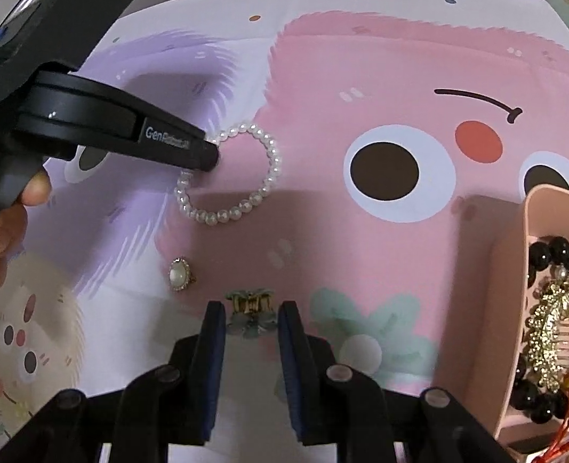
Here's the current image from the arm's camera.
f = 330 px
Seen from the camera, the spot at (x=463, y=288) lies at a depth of 146 mm.
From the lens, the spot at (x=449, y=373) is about 131 mm away.
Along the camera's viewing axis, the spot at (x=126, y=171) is 234 mm out.
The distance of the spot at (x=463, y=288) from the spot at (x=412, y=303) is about 29 mm.
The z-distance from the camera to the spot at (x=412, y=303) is 150 mm.
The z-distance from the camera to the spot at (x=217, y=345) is 93 mm.
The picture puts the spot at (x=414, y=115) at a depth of 196 mm.
